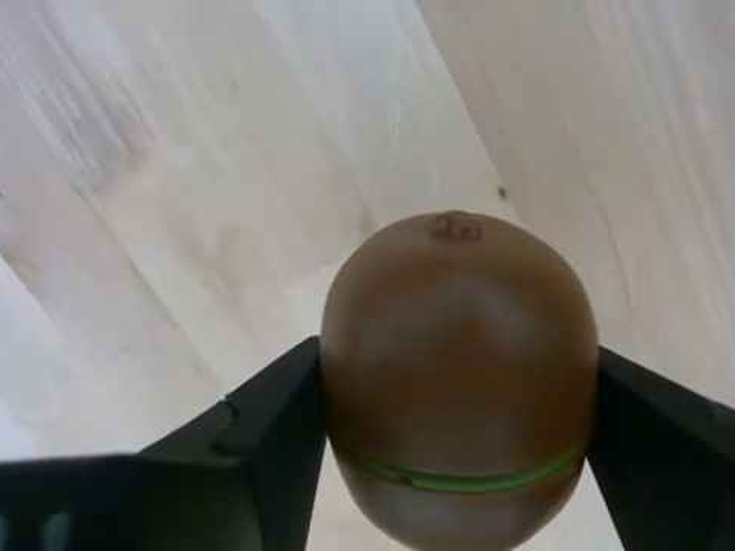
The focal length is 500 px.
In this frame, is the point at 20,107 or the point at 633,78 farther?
the point at 20,107

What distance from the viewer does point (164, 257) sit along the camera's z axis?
202mm

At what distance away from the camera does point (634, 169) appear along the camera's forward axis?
0.538 ft

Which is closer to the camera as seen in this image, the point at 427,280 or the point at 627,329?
the point at 427,280

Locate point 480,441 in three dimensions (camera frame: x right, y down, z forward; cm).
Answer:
(1.8, 2.7, 7.9)

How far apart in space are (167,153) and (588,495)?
0.724 feet

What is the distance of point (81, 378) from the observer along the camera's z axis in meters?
0.225

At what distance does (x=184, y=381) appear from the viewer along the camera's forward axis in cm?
21.8

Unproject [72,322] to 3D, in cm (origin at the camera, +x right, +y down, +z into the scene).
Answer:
(-12.2, 1.9, 21.7)

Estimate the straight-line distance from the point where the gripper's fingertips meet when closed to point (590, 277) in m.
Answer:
0.096

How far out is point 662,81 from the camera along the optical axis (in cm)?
15.5

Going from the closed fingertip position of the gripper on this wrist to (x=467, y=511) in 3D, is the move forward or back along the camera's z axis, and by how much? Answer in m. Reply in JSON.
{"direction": "back", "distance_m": 0.026}

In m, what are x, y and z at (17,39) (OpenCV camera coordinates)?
(-0.121, -0.083, 0.186)

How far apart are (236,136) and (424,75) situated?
0.070 m

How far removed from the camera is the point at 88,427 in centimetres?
23.2

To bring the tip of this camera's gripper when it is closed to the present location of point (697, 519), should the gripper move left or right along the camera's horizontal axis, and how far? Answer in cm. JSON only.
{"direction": "right", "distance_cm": 2.3}

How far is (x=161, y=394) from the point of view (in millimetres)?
221

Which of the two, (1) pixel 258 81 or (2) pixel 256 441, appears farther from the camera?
(1) pixel 258 81

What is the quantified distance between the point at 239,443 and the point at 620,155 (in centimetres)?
15.7

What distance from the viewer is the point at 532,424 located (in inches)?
3.11

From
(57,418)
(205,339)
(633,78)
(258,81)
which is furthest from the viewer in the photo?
(57,418)

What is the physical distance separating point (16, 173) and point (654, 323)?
250 mm

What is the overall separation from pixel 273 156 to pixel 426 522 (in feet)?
0.453

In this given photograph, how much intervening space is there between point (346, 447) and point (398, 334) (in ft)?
0.081

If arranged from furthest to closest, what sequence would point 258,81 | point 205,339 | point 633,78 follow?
point 205,339 → point 258,81 → point 633,78

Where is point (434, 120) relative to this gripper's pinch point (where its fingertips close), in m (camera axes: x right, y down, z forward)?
(0.002, -0.074, 0.063)

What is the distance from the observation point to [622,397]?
7.8cm
